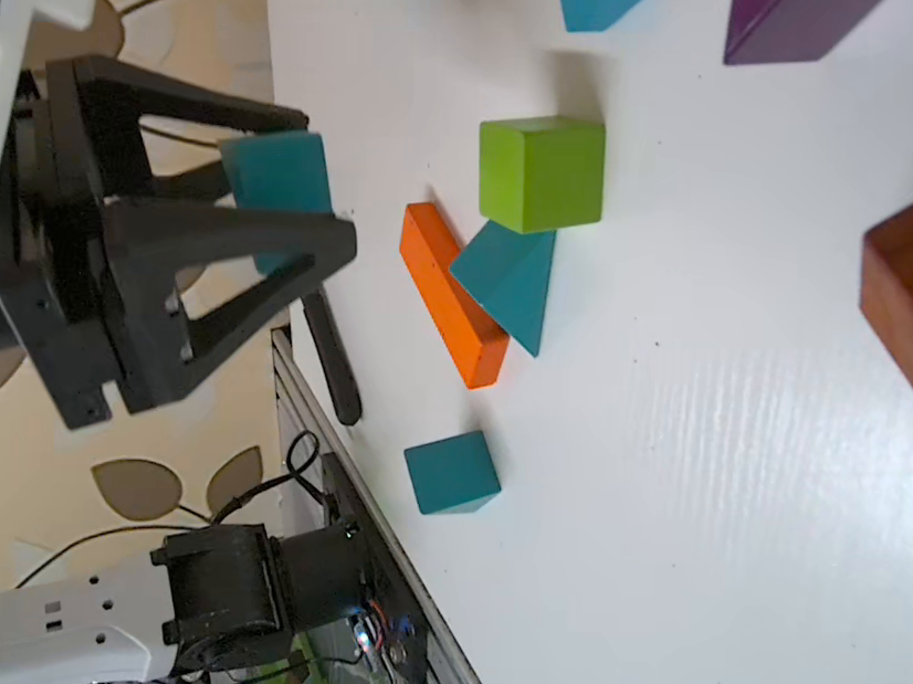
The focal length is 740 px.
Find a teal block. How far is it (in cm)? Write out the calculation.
Position in the image: (500, 269)
Edges: (456, 280), (547, 293)
Span in pixels = sqrt((547 - 456)**2 + (293 - 280)**2) = 92 px
Real span ~ 3.4 cm
Distance = focal length * real span / span in pixels = 740 * 3.4 / 92 = 27.3 cm
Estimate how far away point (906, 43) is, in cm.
14.1
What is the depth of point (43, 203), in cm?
22.6
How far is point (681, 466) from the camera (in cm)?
21.8
